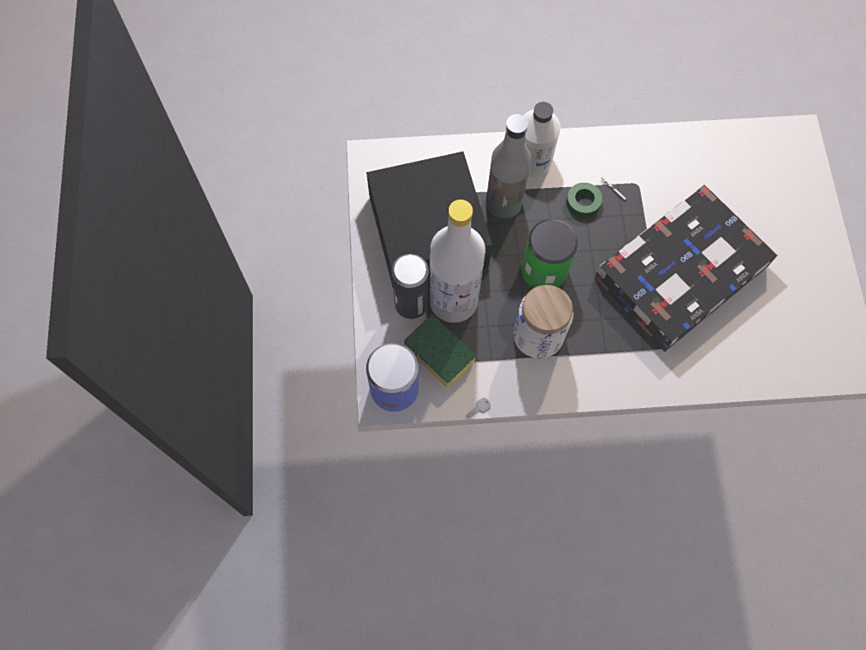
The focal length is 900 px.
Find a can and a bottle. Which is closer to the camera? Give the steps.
Can: at (392, 377), depth ≈ 125.9 cm
Bottle: at (541, 137), depth ≈ 139.7 cm
Compare the depths: 125.9 < 139.7
Closer to the camera: can
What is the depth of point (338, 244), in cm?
219.5
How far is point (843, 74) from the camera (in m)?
2.382
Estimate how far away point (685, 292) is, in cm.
137.4
